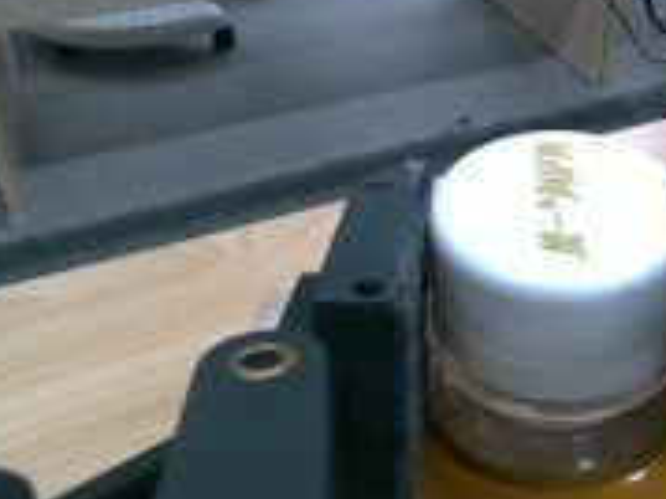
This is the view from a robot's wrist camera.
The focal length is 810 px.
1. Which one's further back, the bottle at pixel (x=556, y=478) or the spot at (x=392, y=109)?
The spot at (x=392, y=109), by depth.
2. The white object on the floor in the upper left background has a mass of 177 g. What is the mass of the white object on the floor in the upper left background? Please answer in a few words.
Its mass is 177 g.
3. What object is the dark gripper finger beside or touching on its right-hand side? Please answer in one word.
Bottle
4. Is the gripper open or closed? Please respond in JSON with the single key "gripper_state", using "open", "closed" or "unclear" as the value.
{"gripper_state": "unclear"}
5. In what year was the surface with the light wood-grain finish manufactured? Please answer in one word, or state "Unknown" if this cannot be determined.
Unknown
